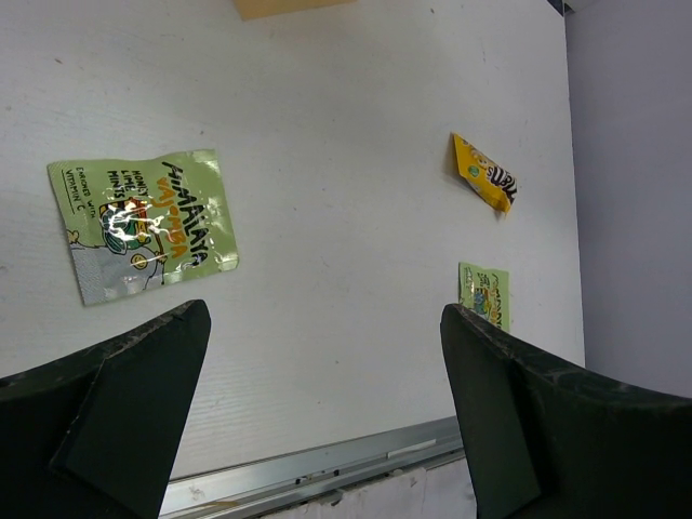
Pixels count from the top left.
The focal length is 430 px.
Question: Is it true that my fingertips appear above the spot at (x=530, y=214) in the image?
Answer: No

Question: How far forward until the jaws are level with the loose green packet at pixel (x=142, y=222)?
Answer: Around 11.4 centimetres

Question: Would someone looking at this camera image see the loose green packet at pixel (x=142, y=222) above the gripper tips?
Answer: Yes

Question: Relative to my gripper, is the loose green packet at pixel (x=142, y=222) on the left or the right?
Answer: Left

